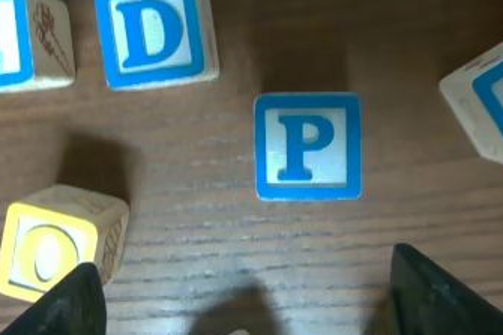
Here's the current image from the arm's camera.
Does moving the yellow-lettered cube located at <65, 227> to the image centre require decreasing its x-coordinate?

no

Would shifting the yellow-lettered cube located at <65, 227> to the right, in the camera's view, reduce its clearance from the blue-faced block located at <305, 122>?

yes

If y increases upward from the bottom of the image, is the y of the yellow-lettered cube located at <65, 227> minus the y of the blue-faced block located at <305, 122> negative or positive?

negative

